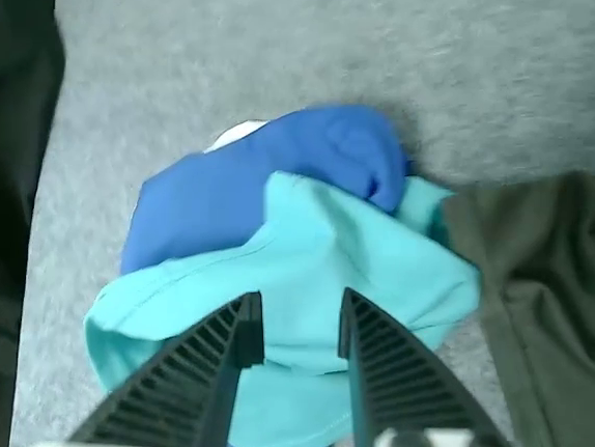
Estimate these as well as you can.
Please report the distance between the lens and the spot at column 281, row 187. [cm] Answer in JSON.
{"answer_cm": 27.7}
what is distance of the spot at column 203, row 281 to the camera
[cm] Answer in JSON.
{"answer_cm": 25.4}
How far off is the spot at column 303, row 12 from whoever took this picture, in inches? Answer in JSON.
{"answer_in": 14.6}
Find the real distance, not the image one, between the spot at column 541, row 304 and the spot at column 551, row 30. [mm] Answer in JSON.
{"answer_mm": 173}
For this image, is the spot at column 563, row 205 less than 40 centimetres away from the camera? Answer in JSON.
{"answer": true}
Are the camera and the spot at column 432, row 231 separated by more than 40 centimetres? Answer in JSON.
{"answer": false}
